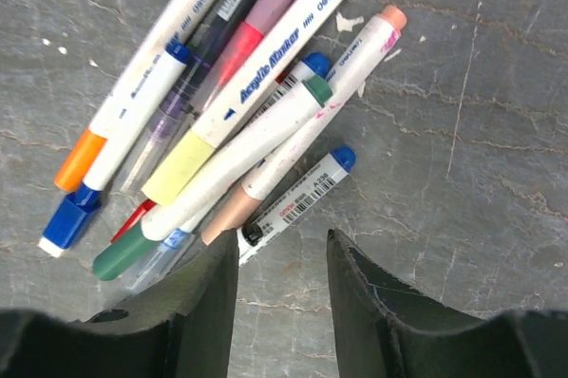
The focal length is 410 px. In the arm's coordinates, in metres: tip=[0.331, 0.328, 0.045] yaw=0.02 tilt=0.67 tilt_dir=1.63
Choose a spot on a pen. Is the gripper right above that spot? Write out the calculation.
Pen: pixel (209, 141)
Spot straight below the gripper: (284, 219)
Gap right in the image ≈ -0.028 m
Gap up in the image ≈ 0.034 m
Image right, in the arm's axes = (cos(yaw), sin(yaw)) = (cos(0.02), sin(0.02)) = (1.000, 0.020)
Image up, in the arm's axes = (-sin(yaw), cos(yaw)) = (-0.020, 1.000)
Move = gap right × image right + gap up × image up = -0.028 × (1.000, 0.020) + 0.034 × (-0.020, 1.000) = (-0.029, 0.033) m
Goal = tip + move = (0.331, 0.328) + (-0.029, 0.033) = (0.302, 0.361) m
Distance to move = √((-0.029)² + 0.033²) = 0.044 m
Lined up (within 0.02 m)? 0.044 ≥ 0.02, so no
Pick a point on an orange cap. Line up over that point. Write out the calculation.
Orange cap: pixel (91, 142)
Spot straight below the gripper: (284, 219)
Gap right in the image ≈ -0.080 m
Gap up in the image ≈ 0.032 m
Image right, in the arm's axes = (cos(yaw), sin(yaw)) = (cos(0.02), sin(0.02)) = (1.000, 0.020)
Image up, in the arm's axes = (-sin(yaw), cos(yaw)) = (-0.020, 1.000)
Move = gap right × image right + gap up × image up = -0.080 × (1.000, 0.020) + 0.032 × (-0.020, 1.000) = (-0.081, 0.030) m
Goal = tip + move = (0.331, 0.328) + (-0.081, 0.030) = (0.250, 0.358) m
Distance to move = √((-0.081)² + 0.030²) = 0.086 m
Already lined up (within 0.02 m)? 0.086 ≥ 0.02, so no
